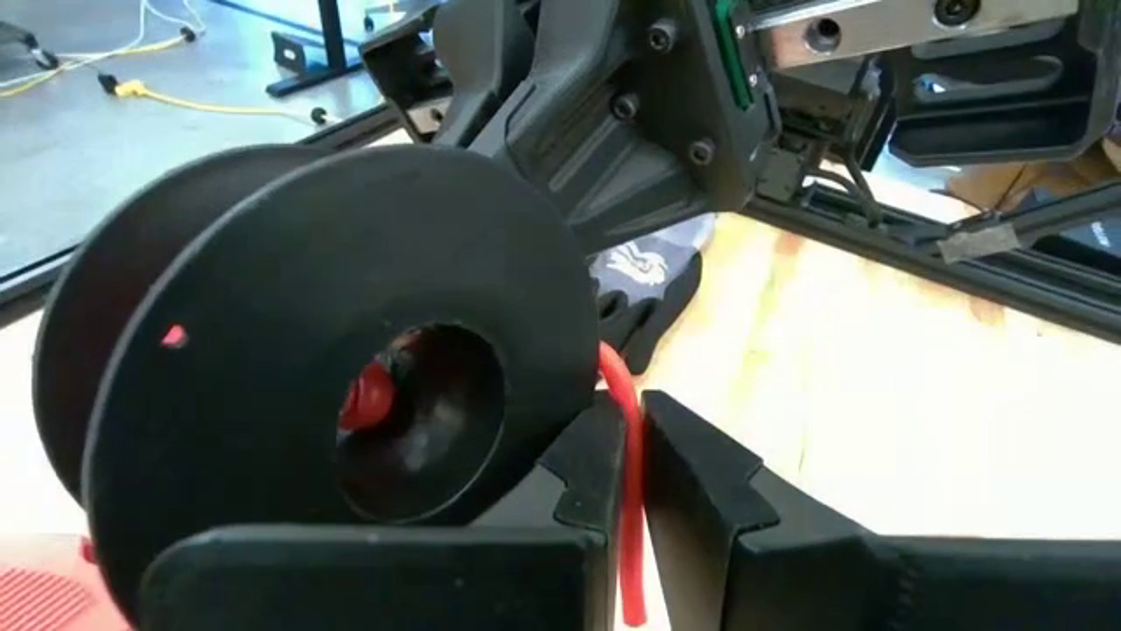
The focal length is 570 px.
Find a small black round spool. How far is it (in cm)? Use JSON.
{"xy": [398, 256], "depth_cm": 7.0}
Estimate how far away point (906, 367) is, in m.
0.389
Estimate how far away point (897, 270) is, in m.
0.476
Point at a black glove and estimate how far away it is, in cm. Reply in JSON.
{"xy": [648, 270], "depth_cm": 41.1}
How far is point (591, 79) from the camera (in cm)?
10.6
